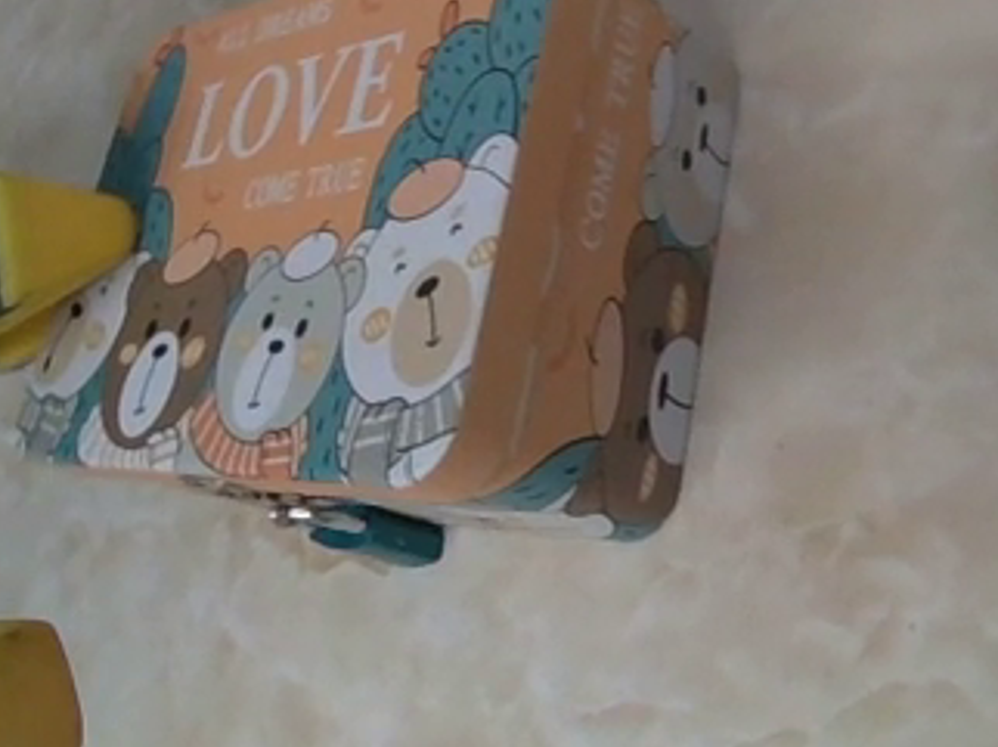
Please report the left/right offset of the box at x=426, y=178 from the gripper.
left by 5.1 centimetres
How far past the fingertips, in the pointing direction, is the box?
16.4 centimetres
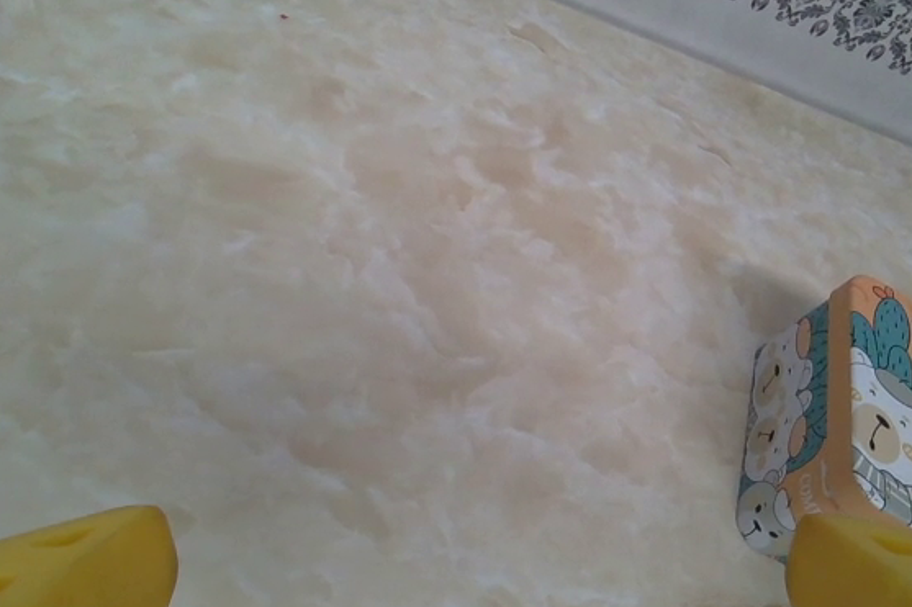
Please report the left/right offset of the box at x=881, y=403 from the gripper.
right by 16.9 centimetres
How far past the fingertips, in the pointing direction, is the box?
15.6 centimetres
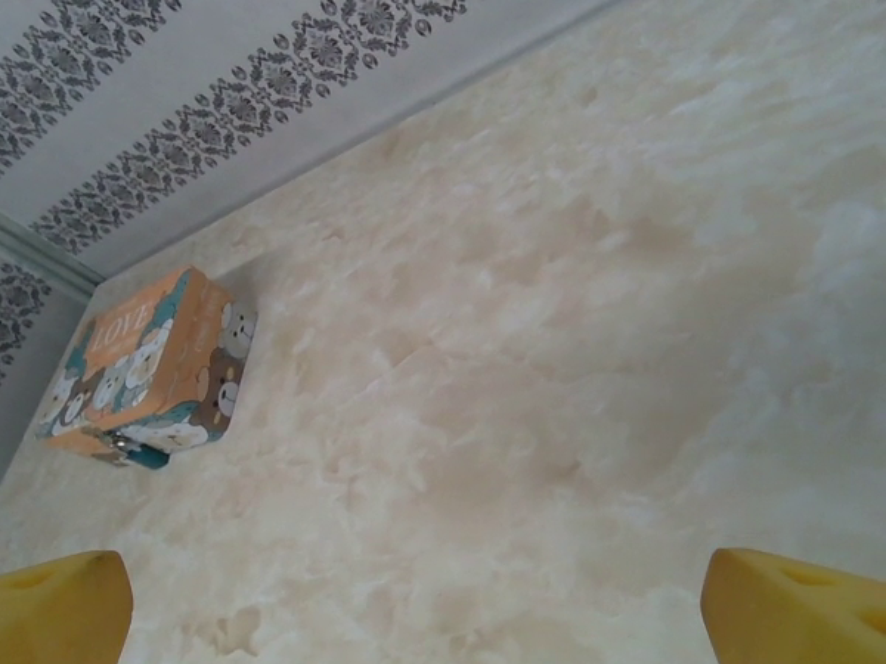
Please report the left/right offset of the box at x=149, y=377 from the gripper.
left by 18.6 centimetres
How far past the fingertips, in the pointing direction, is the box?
29.6 centimetres
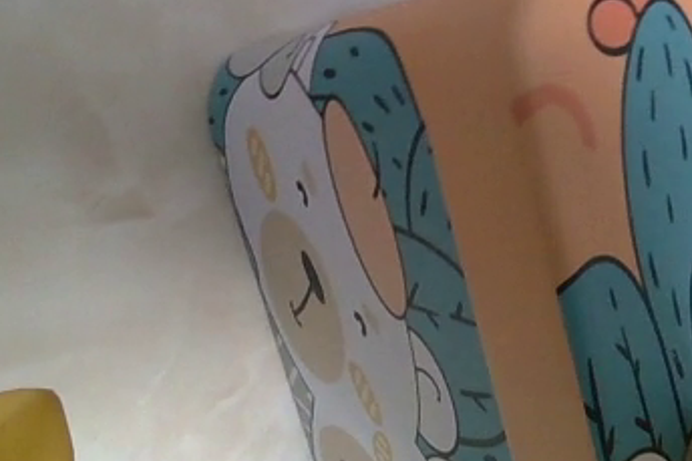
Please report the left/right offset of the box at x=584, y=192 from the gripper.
right by 1.9 centimetres
